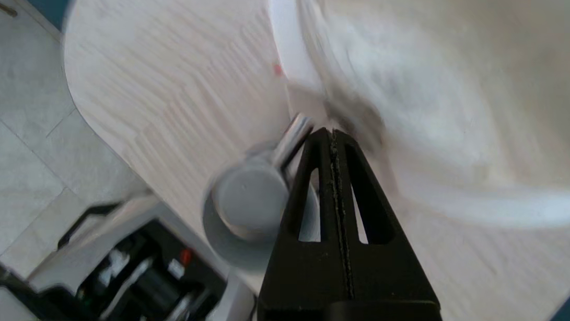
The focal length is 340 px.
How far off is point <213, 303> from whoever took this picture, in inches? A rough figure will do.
36
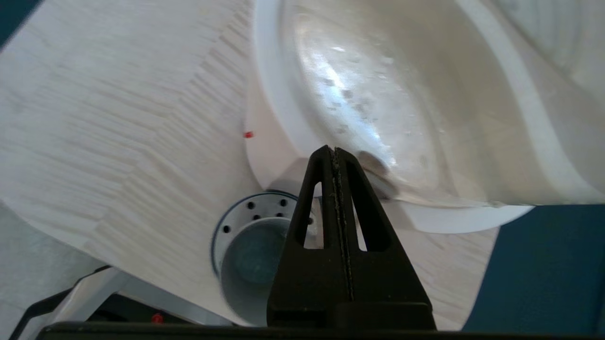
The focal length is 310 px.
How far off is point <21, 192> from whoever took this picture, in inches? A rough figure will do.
13
